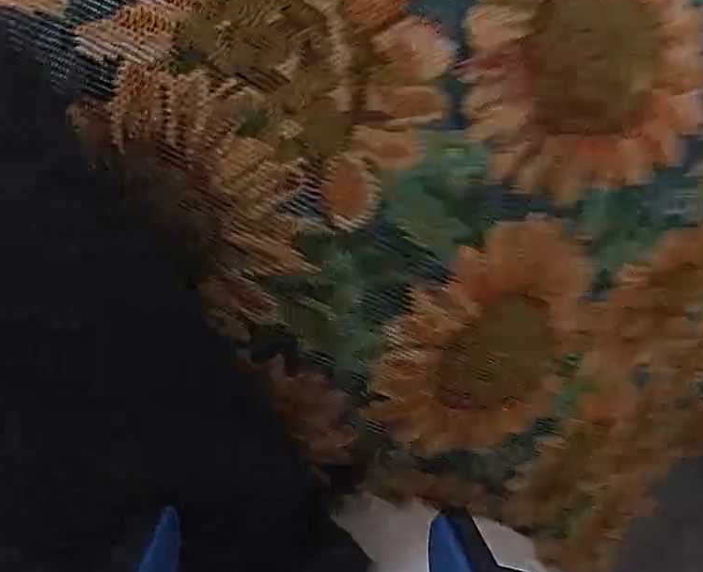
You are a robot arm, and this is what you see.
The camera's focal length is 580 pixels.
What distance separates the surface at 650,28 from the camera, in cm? 13 cm
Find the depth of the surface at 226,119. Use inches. 5 in
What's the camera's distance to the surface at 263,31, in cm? 11 cm
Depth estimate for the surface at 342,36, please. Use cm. 11 cm
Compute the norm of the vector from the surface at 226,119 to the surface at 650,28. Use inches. 4 in
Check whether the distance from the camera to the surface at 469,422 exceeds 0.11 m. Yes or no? yes
